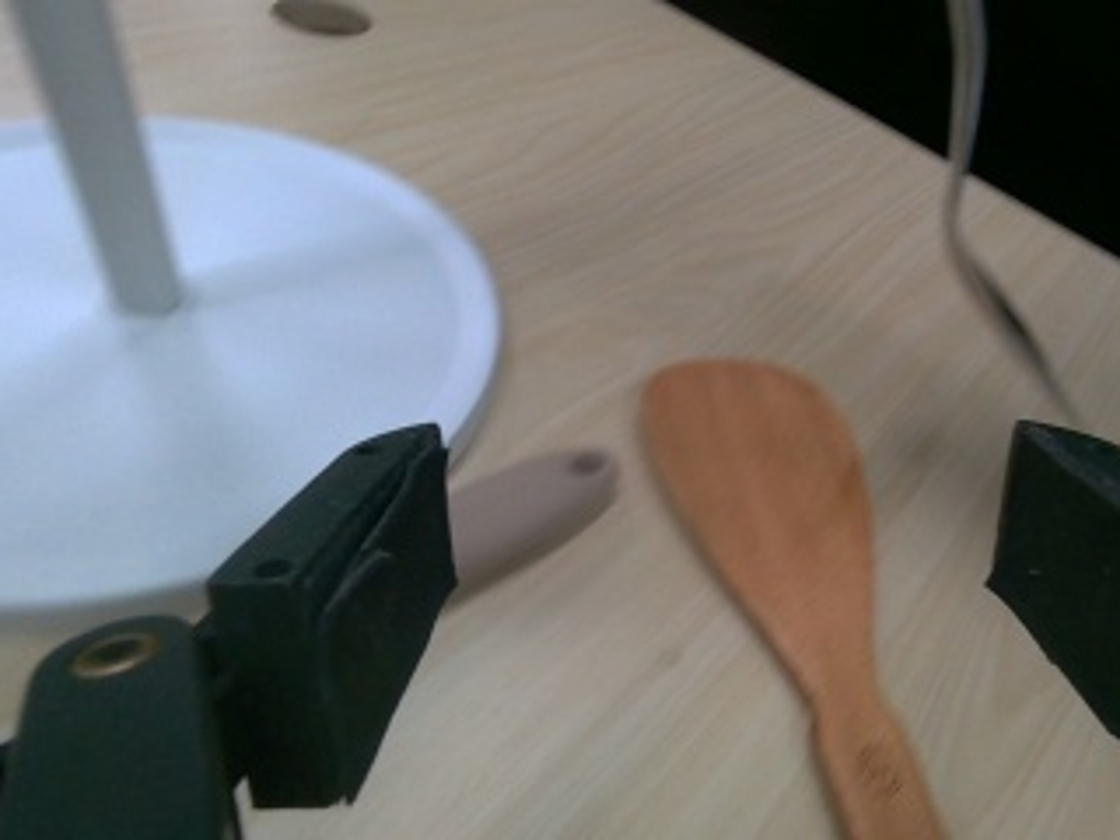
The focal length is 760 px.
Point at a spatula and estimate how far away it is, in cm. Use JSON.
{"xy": [757, 463], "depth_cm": 24.6}
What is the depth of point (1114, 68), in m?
0.859
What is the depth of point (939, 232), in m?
0.410
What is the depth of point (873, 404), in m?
0.294
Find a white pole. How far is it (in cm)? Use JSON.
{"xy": [82, 50], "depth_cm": 17.0}
